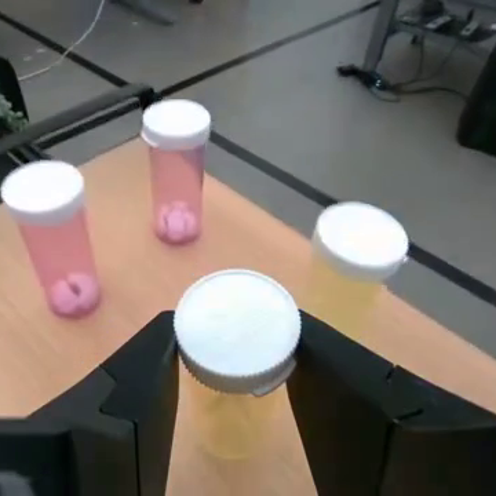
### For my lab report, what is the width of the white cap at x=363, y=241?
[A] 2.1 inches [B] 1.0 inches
B

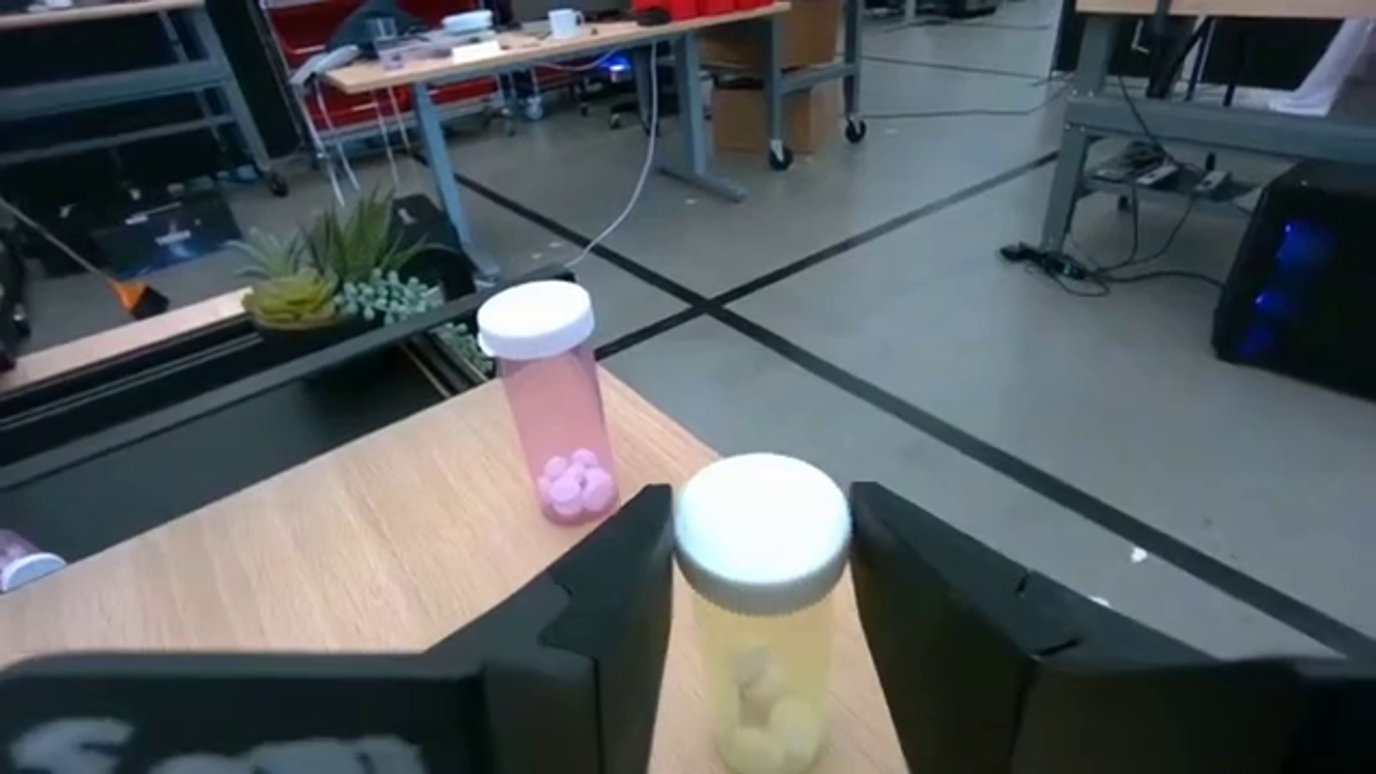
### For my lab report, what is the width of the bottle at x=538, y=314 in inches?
0.9 inches.

